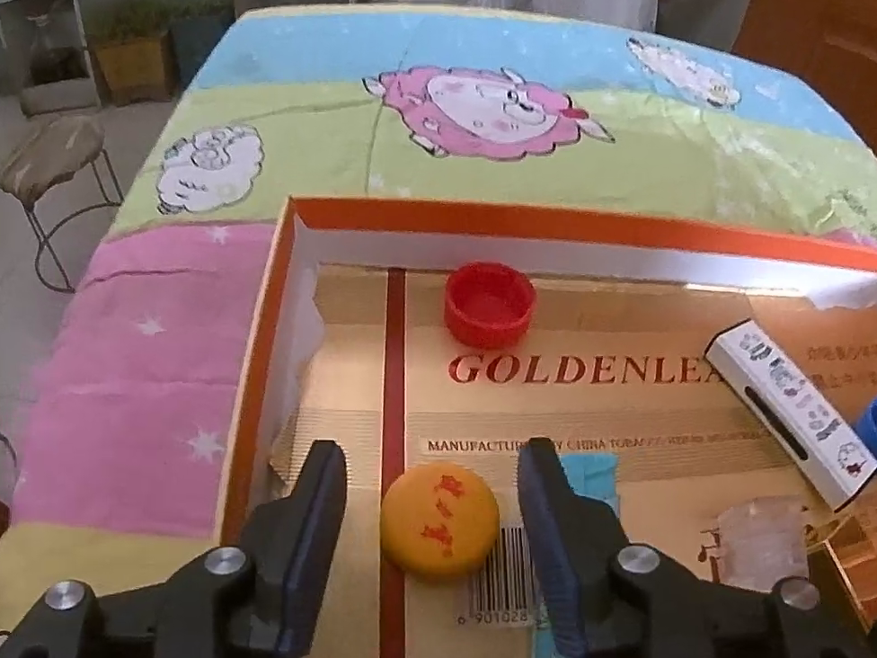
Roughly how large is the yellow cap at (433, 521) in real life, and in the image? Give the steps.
Actual size ≈ 2.9 cm
Opposite edges: (379, 521), (500, 521)
Size in the image = 500 − 379 = 121 px
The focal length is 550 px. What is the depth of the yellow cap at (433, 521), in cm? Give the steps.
Depth = focal length × actual size / size in the image = 550 × 2.9 / 121 = 13.2 cm
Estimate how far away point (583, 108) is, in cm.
30.7
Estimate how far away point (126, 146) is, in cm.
132.6
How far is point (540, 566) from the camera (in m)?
0.094
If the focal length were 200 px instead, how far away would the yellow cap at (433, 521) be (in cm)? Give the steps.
Depth = focal length × actual size / size in the image = 200 × 2.9 / 121 = 4.8 cm
